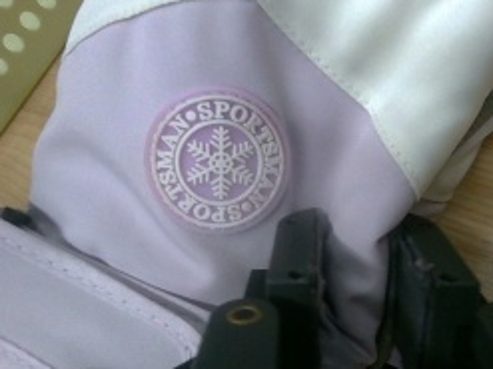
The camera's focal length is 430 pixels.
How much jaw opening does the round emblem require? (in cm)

2.8

